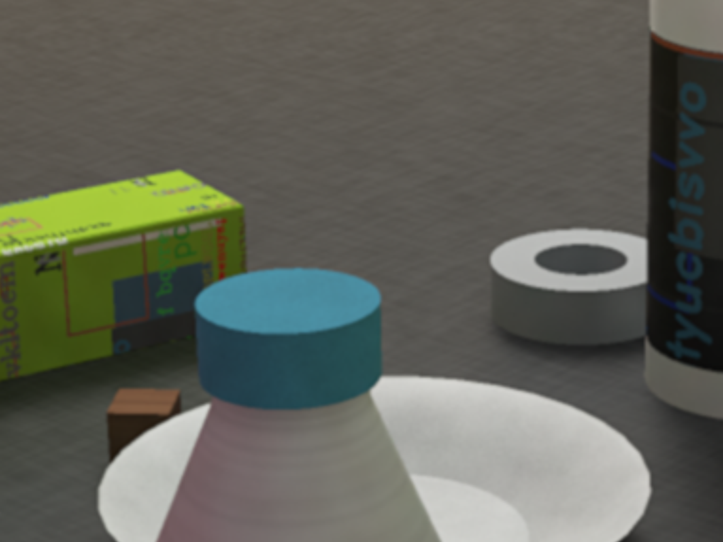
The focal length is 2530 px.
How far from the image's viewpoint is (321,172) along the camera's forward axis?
1.016 meters

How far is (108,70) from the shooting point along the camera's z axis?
1.169m

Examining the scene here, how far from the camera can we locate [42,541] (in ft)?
2.315

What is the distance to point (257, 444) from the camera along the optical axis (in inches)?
15.98

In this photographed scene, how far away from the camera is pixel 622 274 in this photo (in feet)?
2.757

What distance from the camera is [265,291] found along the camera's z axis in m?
0.415

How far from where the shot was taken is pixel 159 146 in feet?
3.461
